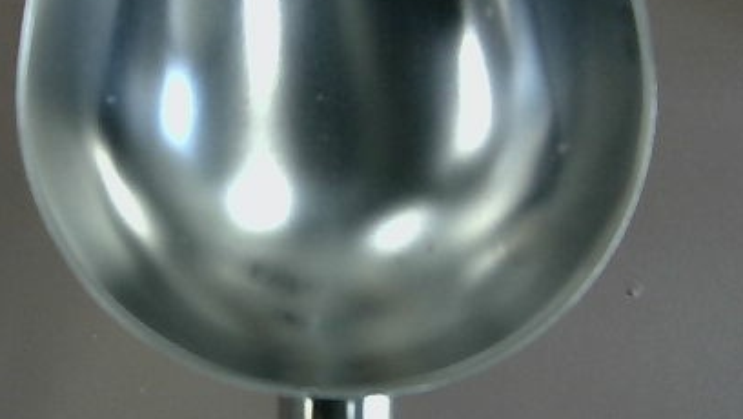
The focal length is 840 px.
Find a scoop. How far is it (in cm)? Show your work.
Pixel: (335, 73)
Opposite edges: (46, 220), (627, 220)
Apparent span = 627 − 46 = 581 px
Real span ≈ 9.8 cm
Distance from the camera = focal length × real span ÷ apparent span = 840 × 9.8 ÷ 581 = 14.2 cm
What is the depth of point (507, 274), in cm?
13.7
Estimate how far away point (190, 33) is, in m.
0.139
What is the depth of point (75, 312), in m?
0.418
